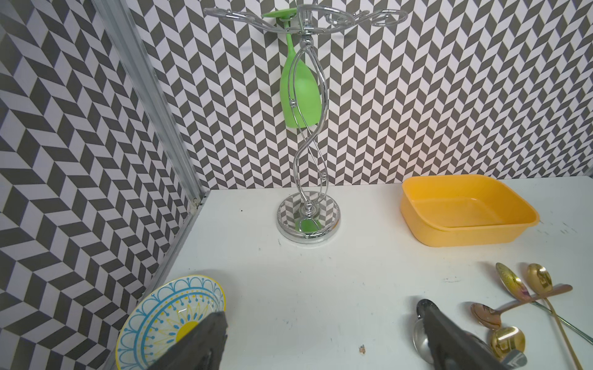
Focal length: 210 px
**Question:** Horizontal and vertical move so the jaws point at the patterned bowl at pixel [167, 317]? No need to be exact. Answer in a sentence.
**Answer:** The gripper is lined up with the patterned bowl at pixel [167, 317] once it moves 8 inches to the left and 7 inches down.

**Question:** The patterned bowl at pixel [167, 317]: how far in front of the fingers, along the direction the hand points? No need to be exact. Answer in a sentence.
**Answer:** The patterned bowl at pixel [167, 317] lies ahead of the gripper tips, along the gripper axis, by 5 inches.

